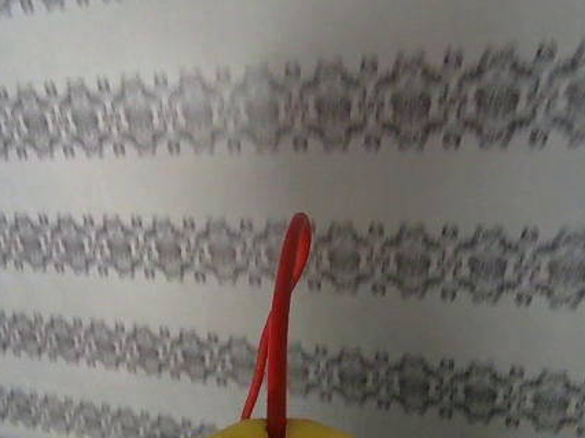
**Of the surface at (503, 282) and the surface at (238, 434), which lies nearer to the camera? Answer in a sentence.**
Between the surface at (238, 434) and the surface at (503, 282), the nearer to the camera turns out to be the surface at (238, 434).

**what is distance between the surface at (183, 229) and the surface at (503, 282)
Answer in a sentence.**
The 3D distance between the surface at (183, 229) and the surface at (503, 282) comes to 29.2 centimeters.

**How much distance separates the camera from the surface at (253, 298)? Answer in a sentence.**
The camera is separated from the surface at (253, 298) by 53.3 centimeters.

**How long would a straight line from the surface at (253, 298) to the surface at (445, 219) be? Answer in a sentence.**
The surface at (253, 298) and the surface at (445, 219) sit about 20.2 centimeters from each other.

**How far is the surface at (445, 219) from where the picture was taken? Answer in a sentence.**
The camera is separated from the surface at (445, 219) by 44.1 centimeters.

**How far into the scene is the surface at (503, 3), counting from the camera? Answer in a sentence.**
The distance from the camera to the surface at (503, 3) is 37.0 centimeters.

